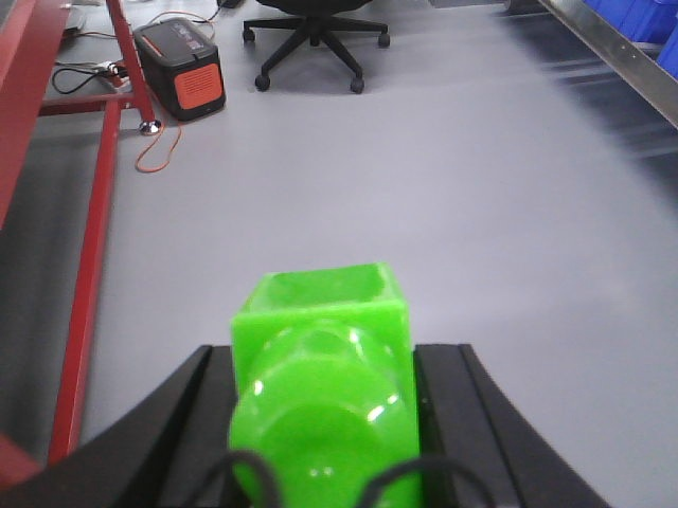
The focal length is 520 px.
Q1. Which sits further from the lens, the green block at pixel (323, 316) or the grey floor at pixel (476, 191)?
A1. The grey floor.

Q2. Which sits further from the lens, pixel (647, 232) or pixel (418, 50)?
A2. Pixel (418, 50).

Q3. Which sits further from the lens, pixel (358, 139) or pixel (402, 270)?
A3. Pixel (358, 139).

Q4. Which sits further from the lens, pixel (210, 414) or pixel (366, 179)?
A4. Pixel (366, 179).

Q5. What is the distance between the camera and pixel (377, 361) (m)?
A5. 0.09m.

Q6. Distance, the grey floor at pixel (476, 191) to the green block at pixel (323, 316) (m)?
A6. 1.70m.

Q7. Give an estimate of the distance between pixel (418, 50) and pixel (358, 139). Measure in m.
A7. 0.70m.

